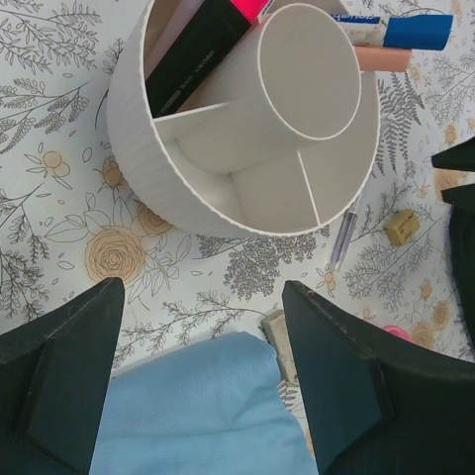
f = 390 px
* **axial distance tip to the organiser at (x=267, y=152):** 8 centimeters
* **left or right from the gripper to the organiser:** right
* **the blue cap horizontal side vs hand:** right
